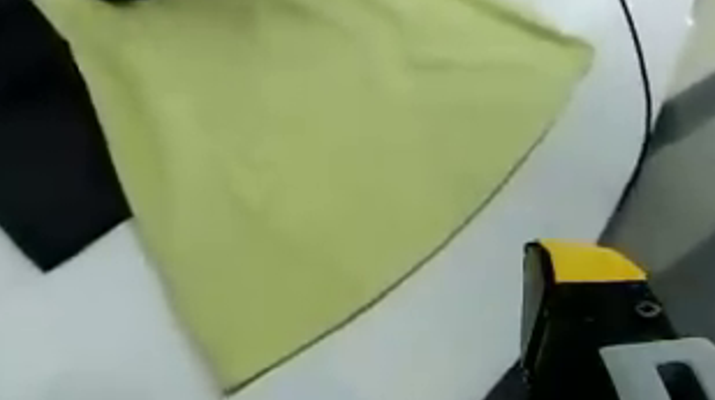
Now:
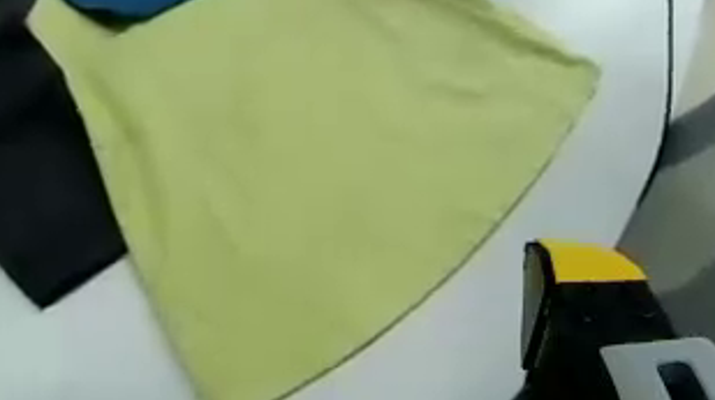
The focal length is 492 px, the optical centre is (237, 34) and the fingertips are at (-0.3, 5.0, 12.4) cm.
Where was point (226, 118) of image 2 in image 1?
[229, 90]
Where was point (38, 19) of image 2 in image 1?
out of view
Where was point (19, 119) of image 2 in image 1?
[24, 90]
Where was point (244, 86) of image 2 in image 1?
[246, 59]
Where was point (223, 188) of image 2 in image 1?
[225, 155]
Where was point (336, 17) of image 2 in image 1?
out of view
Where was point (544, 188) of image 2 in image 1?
[540, 158]
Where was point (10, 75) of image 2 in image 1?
[15, 48]
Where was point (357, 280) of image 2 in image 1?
[358, 245]
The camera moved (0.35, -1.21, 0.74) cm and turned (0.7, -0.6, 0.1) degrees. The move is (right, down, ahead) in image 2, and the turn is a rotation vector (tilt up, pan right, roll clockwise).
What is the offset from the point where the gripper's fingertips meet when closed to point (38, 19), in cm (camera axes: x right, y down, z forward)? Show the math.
Match in image 1: out of view, so can't triangulate
Estimated depth: about 30.0 cm
Right of the camera: about -12.9 cm
Down from the camera: about -1.0 cm
From the fingertips = (right, down, depth) - fingertips = (-12.9, -1.0, 30.0) - (-0.3, 5.0, 12.4) = (-12.6, -6.0, 17.6) cm
Between the fingers? no
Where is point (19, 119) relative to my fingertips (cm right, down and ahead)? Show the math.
Match in image 1: (24, 90)
Lens distortion: too large to triangulate
Estimated depth: about 24.2 cm
Right of the camera: about -11.6 cm
Down from the camera: about 4.5 cm
From the fingertips = (right, down, depth) - fingertips = (-11.6, 4.5, 24.2) - (-0.3, 5.0, 12.4) = (-11.3, -0.5, 11.8) cm
Between the fingers? no
